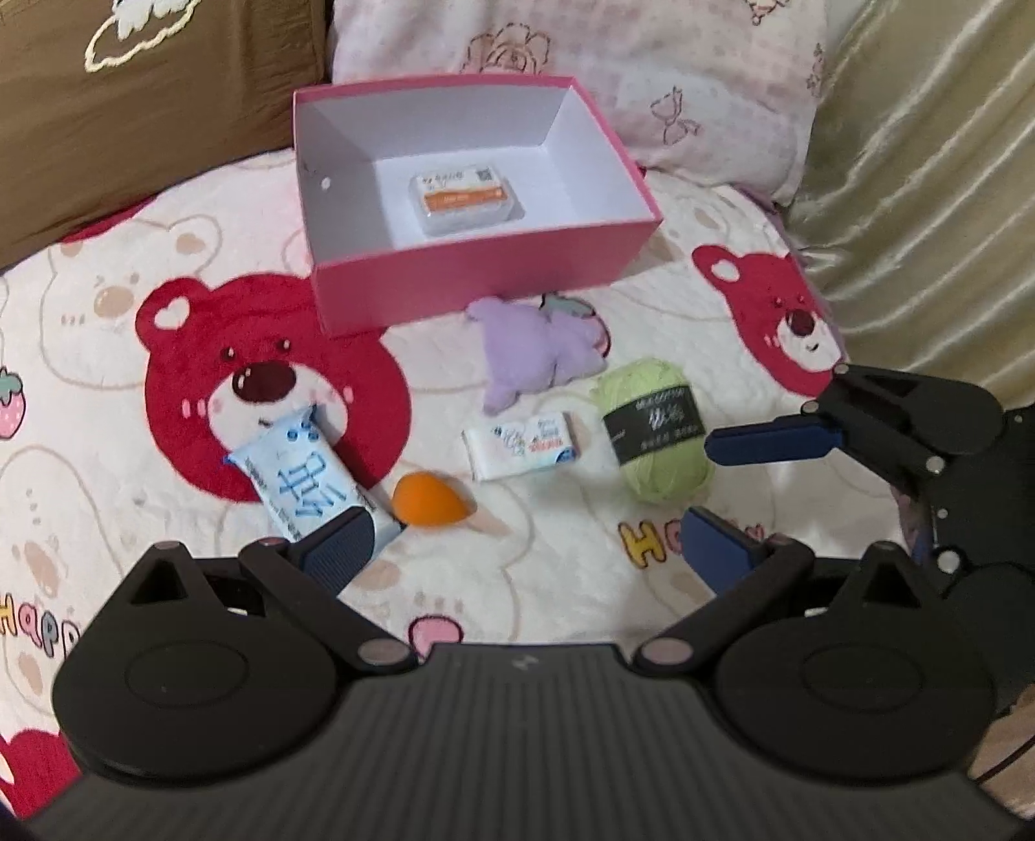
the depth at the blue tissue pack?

Around 311 millimeters

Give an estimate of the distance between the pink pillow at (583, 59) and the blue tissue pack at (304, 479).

Around 509 millimeters

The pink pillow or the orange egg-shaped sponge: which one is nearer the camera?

The orange egg-shaped sponge

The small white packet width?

Around 41 millimeters

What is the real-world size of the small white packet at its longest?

Around 84 millimeters

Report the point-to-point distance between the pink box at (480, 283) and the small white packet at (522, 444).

Around 134 millimeters

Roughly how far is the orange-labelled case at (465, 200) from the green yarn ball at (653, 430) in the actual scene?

Around 266 millimeters

